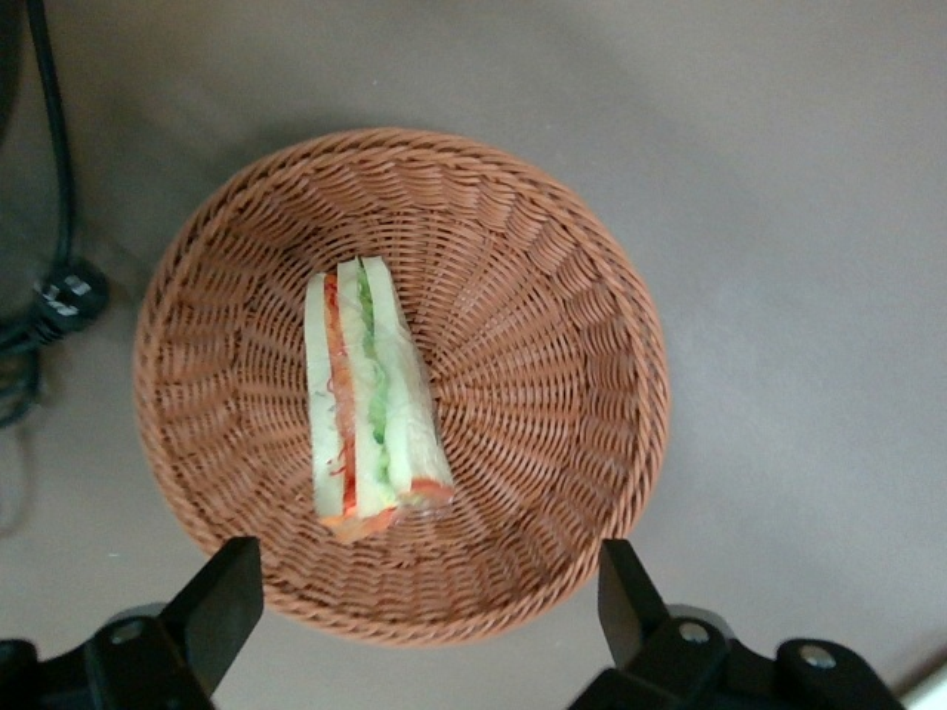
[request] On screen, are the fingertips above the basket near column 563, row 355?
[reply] no
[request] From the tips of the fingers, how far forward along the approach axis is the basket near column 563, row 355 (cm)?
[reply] 18.5 cm
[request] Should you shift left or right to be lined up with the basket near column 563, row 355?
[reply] right
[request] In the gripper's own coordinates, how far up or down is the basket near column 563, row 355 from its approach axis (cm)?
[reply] up: 2.6 cm
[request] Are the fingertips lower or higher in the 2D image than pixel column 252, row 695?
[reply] higher
